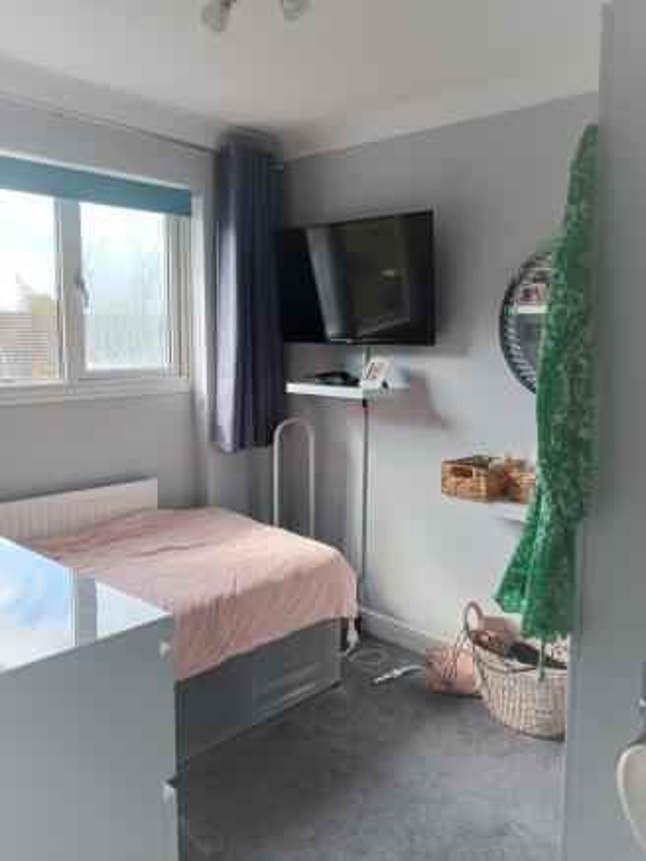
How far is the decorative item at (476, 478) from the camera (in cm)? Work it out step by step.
Endpoints: (440, 477), (511, 480)
True span: about 26.8 cm
Span in pixels = sqrt((511 - 440)^2 + (480 - 477)^2) = 71 px
Focal length: about 670 px
Distance = focal length * true span / span in pixels = 670 * 26.8 / 71 = 252.9 cm
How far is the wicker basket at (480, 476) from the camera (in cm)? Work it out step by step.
Endpoints: (440, 477), (511, 479)
True span: about 26.8 cm
Span in pixels = sqrt((511 - 440)^2 + (479 - 477)^2) = 71 px
Distance = focal length * true span / span in pixels = 670 * 26.8 / 71 = 252.9 cm
